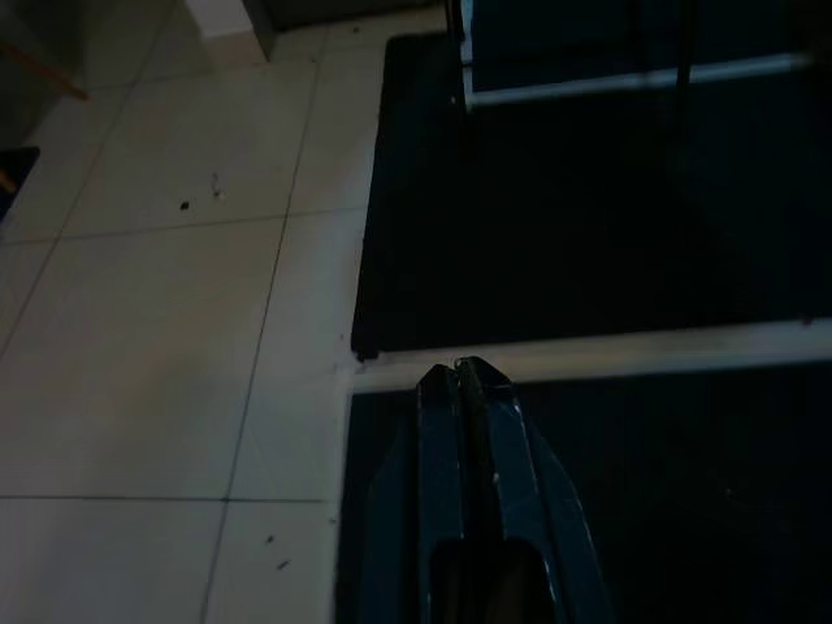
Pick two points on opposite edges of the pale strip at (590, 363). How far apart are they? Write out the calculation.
Physical span ≈ 6.2 cm
Edge pixels: (589, 338), (592, 377)
Span in pixels = √((592 - 589)² + (377 - 338)²) = 39 px
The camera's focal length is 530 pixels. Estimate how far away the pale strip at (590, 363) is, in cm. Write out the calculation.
Distance = focal length · physical span / span in pixels = 530 · 6.2 / 39 = 84.3 cm
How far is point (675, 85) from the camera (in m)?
1.041
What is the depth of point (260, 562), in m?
0.749
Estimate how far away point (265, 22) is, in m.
1.374
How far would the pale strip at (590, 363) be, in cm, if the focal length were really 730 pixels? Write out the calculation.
Distance = focal length · physical span / span in pixels = 730 · 6.2 / 39 = 116.1 cm
